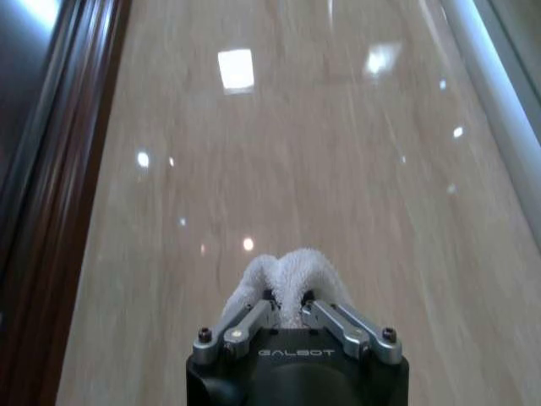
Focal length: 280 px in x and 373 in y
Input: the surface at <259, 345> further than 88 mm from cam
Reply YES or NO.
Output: YES
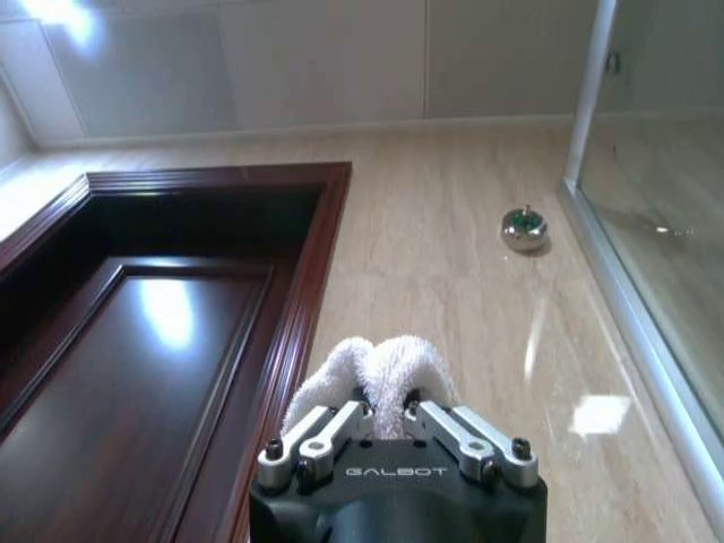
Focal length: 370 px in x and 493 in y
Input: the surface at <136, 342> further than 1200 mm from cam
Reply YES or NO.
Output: NO
